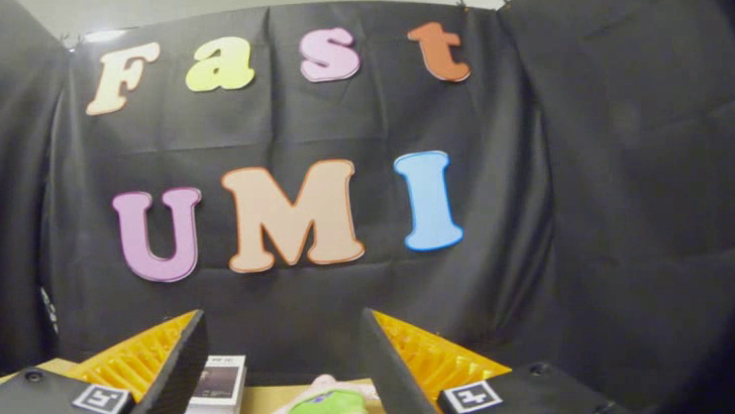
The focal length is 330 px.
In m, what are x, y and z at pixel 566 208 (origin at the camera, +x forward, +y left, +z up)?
(0.920, -0.644, -0.017)

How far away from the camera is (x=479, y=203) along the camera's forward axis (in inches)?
38.35

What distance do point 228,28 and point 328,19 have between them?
1.262 ft

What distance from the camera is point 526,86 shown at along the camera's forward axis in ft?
3.299

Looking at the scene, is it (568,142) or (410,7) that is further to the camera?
(410,7)

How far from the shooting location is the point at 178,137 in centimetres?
89.3

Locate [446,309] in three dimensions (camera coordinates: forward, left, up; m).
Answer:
(0.906, -0.241, -0.337)

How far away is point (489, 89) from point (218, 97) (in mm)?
923

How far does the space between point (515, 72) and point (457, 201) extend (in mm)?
580

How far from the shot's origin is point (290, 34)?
1.023 meters

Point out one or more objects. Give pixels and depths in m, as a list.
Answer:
- small plush toy [323,408]: 0.458 m

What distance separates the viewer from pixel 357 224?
941 mm

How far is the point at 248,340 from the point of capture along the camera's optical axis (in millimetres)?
836

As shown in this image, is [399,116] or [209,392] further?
[399,116]

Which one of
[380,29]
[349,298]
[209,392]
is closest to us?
[209,392]

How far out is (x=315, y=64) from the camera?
1.011 meters

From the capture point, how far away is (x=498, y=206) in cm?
95.0

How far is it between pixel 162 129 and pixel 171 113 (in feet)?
0.232
